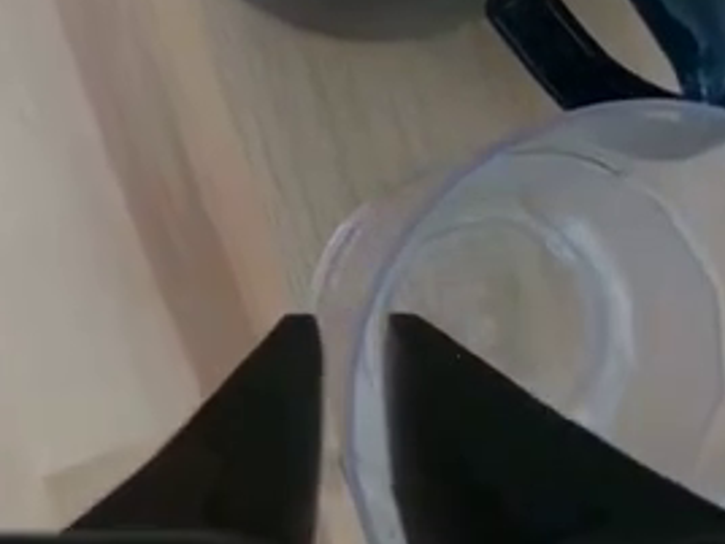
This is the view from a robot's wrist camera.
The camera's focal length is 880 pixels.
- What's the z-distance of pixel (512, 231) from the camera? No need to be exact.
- 179 mm
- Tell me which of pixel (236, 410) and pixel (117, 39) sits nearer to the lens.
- pixel (236, 410)
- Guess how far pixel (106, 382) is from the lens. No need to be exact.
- 320 mm
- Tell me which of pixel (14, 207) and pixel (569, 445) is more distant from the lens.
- pixel (14, 207)
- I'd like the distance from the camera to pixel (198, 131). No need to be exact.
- 317 mm
